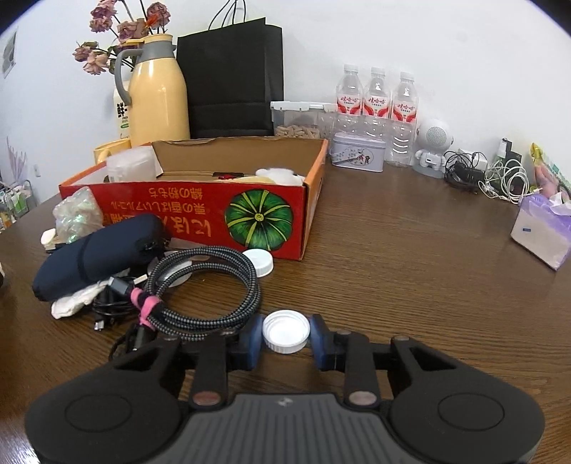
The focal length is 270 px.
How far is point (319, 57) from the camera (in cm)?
49.4
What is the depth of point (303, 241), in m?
0.229
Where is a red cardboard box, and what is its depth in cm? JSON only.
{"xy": [171, 211], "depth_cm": 23.1}
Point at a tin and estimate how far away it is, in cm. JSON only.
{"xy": [357, 153], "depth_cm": 48.0}
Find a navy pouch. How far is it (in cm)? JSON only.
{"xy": [96, 257], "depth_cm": 17.1}
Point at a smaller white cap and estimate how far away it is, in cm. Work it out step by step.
Position in the image: (285, 332)
Opposite edges: (286, 309), (286, 354)
Apparent size = 354 − 309 = 45 px
Actual size ≈ 2.6 cm
Depth = focal length × actual size ÷ apparent size = 270 × 2.6 ÷ 45 = 15.6 cm
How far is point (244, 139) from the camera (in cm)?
39.6
